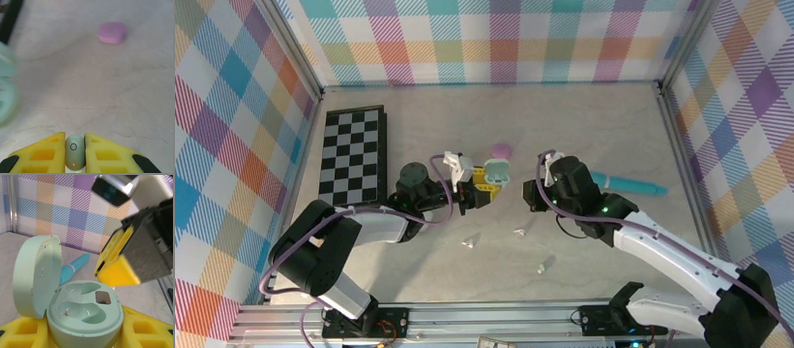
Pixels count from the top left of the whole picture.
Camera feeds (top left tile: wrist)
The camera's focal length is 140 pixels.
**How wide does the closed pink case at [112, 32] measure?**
~58mm.

